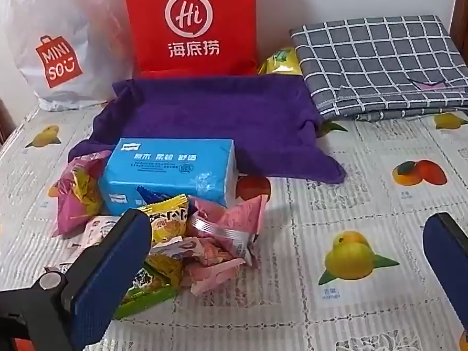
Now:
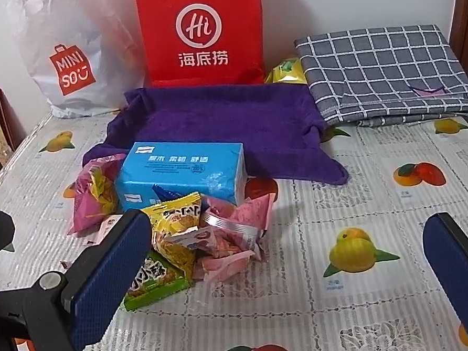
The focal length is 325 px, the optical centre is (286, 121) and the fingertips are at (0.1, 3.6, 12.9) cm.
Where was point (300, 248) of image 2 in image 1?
[294, 254]
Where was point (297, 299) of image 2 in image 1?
[291, 310]
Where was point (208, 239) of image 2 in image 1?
[194, 249]
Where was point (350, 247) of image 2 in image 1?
[347, 253]
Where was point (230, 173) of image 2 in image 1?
[219, 173]
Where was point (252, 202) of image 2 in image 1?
[243, 205]
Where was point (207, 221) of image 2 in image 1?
[195, 225]
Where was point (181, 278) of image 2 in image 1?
[168, 286]
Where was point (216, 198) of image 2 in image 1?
[205, 200]
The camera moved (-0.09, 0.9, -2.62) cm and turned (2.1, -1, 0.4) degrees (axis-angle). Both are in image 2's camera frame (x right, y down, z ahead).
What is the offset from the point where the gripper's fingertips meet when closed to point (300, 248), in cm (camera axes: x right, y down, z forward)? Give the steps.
In image 1: (294, 254)
Lens distortion: small
Without the rotation = (294, 254) rotated by (-2.1, 1, -0.4) degrees = (301, 268)
Parallax in y = 268 - 248 = 20 px
Pixels from centre = 268 - 121 = 147 px
Depth = (focal length × move down - pixels from centre × move ahead) / parallax = (325 × 0.9 - 147 × (-2.62)) / 20 = (292.5 - (-385.14)) / 20 = 677.64 / 20 = 33.9 cm
Right of the camera ≈ 1.5 cm
Down from the camera ≈ 14.1 cm
Offset = (right, down, depth) - fingertips = (1.5, 14.1, 33.9) - (0.1, 3.6, 12.9) = (1.4, 10.5, 21.0) cm
Between the fingers? no
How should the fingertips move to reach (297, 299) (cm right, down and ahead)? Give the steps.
In image 1: (291, 310)
Lens distortion: too large to triangulate
Depth ≈ 28.7 cm
Right of the camera ≈ 1.1 cm
Down from the camera ≈ 17.8 cm
Offset = (right, down, depth) - fingertips = (1.1, 17.8, 28.7) - (0.1, 3.6, 12.9) = (1.0, 14.2, 15.8) cm
Between the fingers? no
